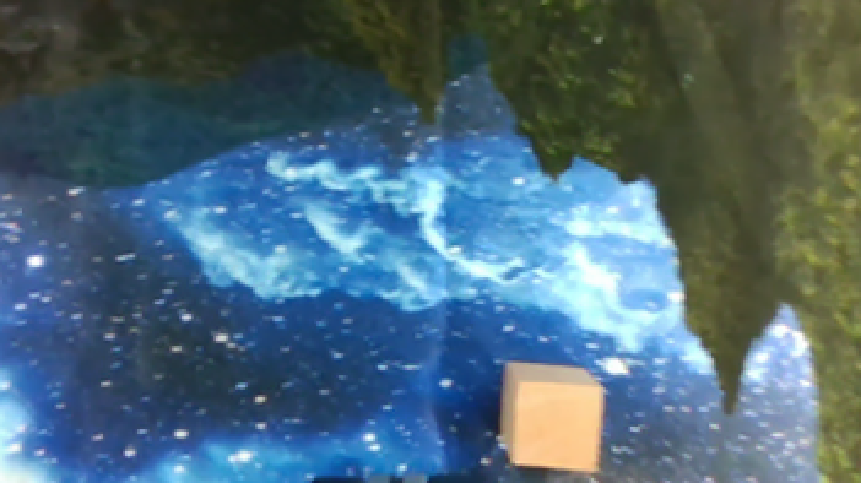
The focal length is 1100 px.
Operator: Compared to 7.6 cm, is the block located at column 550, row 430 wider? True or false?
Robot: False.
